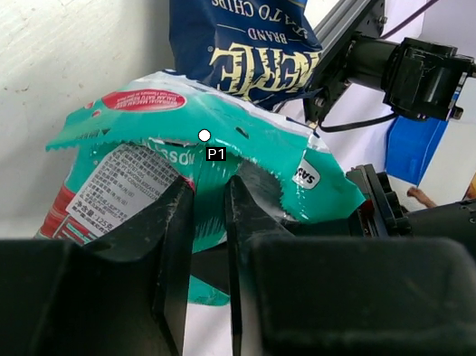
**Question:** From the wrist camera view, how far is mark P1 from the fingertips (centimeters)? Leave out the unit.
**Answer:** 3.3

